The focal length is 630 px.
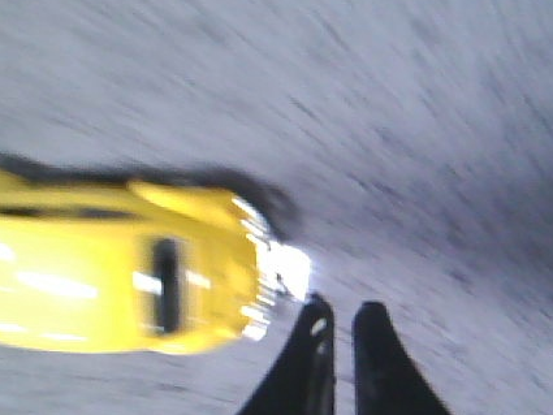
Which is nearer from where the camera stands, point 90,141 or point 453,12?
point 453,12

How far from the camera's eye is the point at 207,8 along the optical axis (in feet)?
0.615

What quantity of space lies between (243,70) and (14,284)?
0.291 feet

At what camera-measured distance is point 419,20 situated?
17.7cm

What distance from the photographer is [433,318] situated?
0.192 m

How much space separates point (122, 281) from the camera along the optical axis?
0.181m

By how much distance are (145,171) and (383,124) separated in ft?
0.249

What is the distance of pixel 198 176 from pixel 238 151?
0.050ft

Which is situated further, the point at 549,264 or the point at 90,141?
the point at 90,141

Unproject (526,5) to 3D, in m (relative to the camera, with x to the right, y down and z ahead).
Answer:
(0.070, -0.056, 0.172)

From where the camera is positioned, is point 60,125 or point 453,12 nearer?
point 453,12

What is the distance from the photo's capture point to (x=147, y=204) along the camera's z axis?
0.185 metres

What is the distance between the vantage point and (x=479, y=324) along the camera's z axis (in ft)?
0.622

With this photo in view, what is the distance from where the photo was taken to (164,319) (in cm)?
18.0

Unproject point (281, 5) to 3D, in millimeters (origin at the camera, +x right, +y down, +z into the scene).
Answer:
(1, -58, 182)

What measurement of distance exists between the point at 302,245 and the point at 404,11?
7.5 centimetres

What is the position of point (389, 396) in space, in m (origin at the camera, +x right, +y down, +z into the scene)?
(0.015, 0.024, 0.083)

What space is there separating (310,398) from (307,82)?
0.391ft

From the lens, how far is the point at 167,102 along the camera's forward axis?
197mm

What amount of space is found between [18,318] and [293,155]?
9.0 cm

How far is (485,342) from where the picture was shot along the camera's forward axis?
0.190 meters
